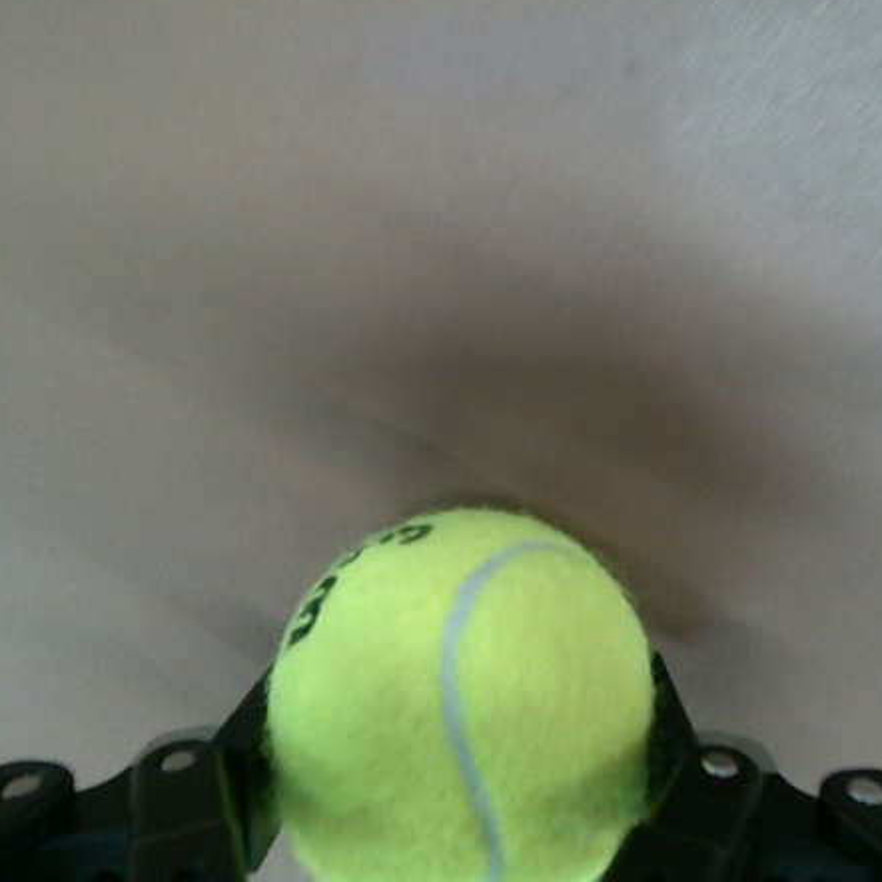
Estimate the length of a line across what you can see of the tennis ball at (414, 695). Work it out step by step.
Actual size ≈ 6.0 cm
Edges: (268, 695), (653, 695)
Apparent size = 653 − 268 = 385 px
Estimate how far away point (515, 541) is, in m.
0.123
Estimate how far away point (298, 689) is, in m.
0.114
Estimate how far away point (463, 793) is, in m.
0.103
